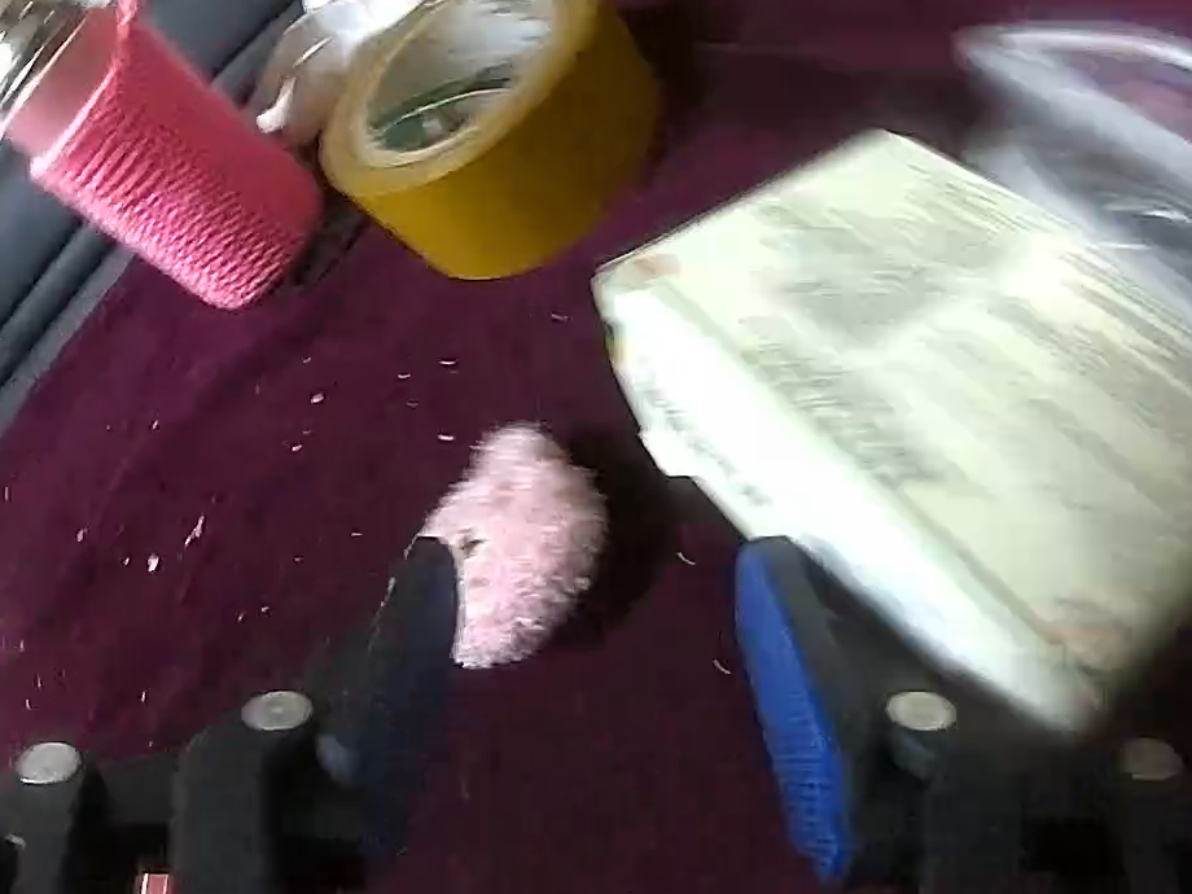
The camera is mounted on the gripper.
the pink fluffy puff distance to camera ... 17.6cm
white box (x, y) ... 921,388
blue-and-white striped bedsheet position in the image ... Not in the image
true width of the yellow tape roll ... 10.2cm
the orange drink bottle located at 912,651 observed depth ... No orange drink bottle visible
